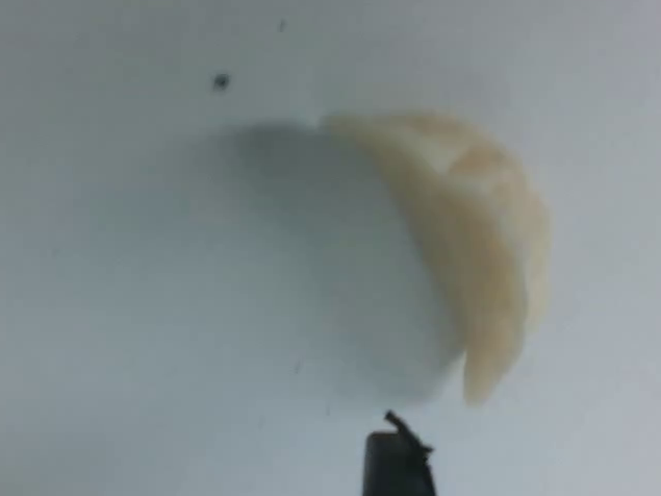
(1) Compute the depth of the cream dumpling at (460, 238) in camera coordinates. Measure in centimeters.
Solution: ~18.2 cm
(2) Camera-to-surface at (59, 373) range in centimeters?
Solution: ~17.4 cm
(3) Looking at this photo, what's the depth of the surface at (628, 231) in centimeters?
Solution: ~19.4 cm
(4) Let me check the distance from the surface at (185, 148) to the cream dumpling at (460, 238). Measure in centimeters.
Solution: ~5.5 cm
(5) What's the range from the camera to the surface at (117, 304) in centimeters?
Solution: ~17.5 cm
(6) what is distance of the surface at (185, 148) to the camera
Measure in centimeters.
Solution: ~17.6 cm
